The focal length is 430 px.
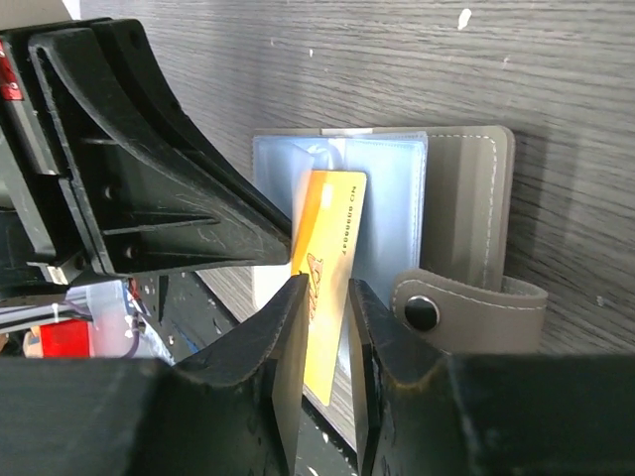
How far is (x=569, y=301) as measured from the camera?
0.117 m

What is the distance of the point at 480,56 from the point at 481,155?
3.4cm

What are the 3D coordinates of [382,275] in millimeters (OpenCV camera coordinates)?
(21, 12, 138)

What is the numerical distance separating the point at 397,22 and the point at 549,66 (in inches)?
2.40

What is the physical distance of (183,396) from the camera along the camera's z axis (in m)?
0.042

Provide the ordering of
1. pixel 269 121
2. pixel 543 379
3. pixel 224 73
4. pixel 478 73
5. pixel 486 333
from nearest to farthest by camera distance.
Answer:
pixel 543 379
pixel 486 333
pixel 478 73
pixel 269 121
pixel 224 73

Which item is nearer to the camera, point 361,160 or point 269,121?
point 361,160

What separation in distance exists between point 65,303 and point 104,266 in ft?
2.113

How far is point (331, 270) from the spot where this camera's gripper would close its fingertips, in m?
0.010

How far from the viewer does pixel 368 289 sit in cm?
12.9

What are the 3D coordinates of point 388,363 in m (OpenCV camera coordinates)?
(0.012, 0.022, 0.074)

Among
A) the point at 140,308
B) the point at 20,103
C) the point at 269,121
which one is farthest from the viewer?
the point at 140,308

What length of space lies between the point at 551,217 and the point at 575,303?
0.025 meters

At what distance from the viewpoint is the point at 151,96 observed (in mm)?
183

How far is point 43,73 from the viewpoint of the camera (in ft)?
0.483

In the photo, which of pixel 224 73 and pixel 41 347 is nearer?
pixel 224 73

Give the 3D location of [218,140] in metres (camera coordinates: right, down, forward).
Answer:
(-0.064, -0.063, 0.280)

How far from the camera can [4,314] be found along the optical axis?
0.676m

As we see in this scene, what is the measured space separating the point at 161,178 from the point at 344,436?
0.490ft

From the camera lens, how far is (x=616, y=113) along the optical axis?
0.103m

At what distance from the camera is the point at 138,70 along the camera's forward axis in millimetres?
180

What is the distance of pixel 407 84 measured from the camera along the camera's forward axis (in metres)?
0.153

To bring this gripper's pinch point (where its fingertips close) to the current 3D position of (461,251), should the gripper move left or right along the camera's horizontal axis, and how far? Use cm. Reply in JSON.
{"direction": "right", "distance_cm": 4.1}

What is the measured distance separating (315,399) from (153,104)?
16.4cm

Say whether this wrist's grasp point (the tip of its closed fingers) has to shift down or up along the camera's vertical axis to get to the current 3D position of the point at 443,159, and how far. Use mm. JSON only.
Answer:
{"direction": "up", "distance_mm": 41}

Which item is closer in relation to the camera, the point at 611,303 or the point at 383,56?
the point at 611,303

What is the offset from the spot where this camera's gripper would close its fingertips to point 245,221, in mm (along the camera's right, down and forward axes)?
(-33, -24, 34)
